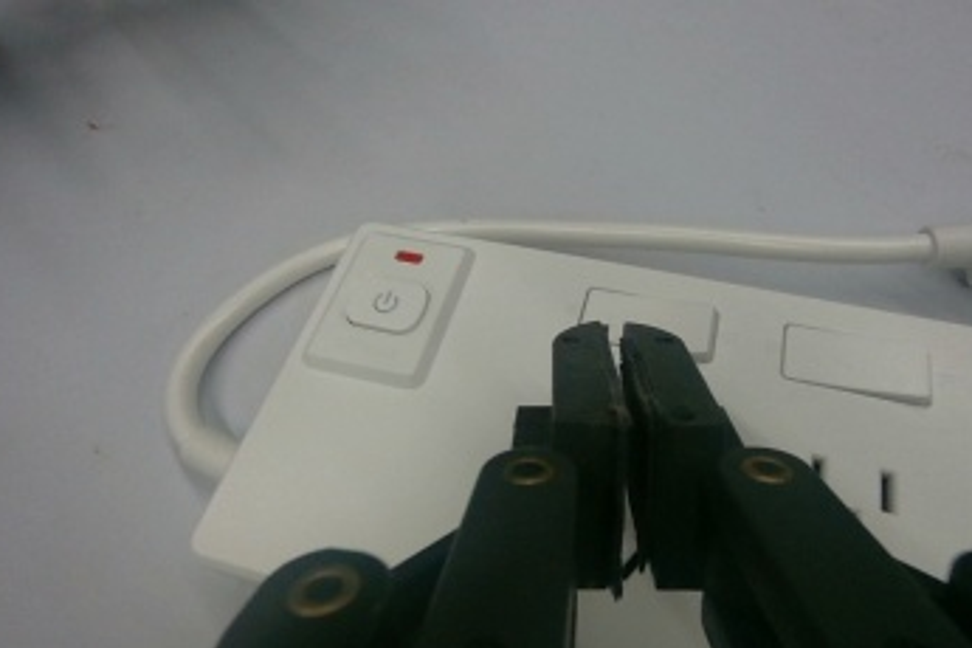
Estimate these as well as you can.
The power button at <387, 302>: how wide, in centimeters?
1.7 centimeters
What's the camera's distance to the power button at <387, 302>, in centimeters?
13.8 centimeters
